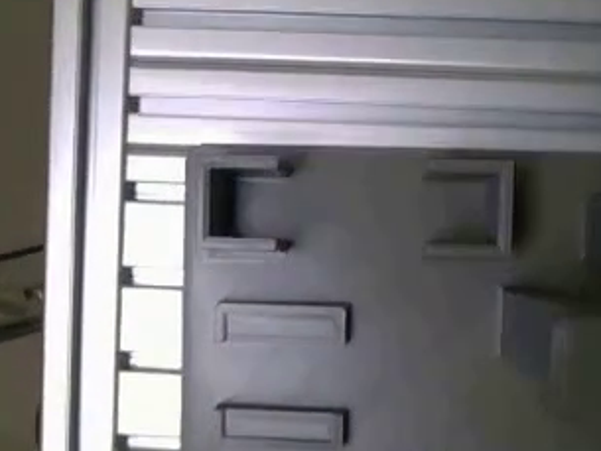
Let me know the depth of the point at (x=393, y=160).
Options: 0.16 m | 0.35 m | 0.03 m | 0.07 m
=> 0.35 m
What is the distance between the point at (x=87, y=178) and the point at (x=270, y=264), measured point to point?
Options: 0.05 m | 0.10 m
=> 0.10 m
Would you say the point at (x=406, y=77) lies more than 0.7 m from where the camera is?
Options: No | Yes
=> No
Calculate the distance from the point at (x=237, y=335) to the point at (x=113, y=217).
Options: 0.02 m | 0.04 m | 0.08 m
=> 0.08 m
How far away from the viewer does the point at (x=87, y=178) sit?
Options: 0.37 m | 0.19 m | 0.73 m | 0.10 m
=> 0.37 m
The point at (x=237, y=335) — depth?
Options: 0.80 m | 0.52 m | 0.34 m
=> 0.34 m
